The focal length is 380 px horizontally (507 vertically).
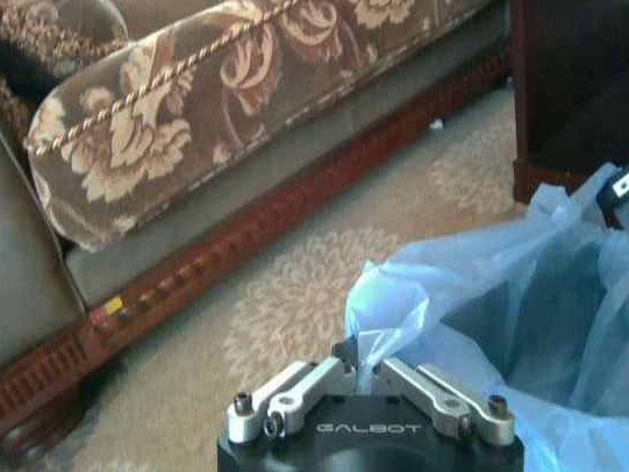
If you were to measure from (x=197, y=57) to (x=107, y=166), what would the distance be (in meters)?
0.218

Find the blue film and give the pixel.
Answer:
(362, 369)

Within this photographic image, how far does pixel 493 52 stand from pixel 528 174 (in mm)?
573

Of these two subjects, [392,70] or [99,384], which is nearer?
[99,384]

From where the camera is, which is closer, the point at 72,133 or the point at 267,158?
the point at 72,133

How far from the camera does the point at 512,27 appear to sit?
74.3 cm

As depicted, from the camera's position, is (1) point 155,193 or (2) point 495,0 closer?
(1) point 155,193

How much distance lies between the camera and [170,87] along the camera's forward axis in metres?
0.700

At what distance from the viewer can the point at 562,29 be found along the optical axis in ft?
2.203

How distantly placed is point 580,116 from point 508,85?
74.7cm

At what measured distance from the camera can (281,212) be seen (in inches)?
36.08

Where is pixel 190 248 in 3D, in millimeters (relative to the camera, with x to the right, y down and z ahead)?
(-266, 19, 835)

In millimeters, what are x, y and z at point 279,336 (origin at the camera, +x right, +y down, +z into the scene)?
(-70, 156, 792)

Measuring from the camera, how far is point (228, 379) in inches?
29.44

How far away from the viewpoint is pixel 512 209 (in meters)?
0.827

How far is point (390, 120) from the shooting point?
104.5cm

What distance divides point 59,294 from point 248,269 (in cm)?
42.2

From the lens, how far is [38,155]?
636 mm
